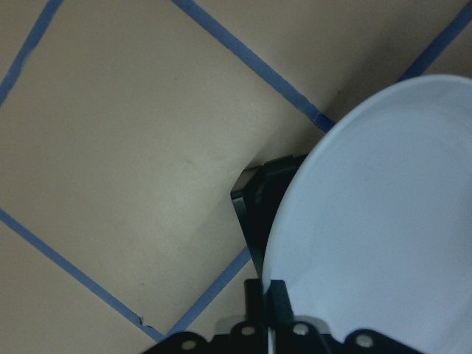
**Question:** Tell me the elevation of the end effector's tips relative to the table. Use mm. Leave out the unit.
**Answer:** 117

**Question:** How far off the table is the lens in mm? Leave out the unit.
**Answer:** 261

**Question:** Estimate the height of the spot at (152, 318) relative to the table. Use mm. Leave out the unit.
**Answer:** 0

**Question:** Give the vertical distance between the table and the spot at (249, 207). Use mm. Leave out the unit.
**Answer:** 58

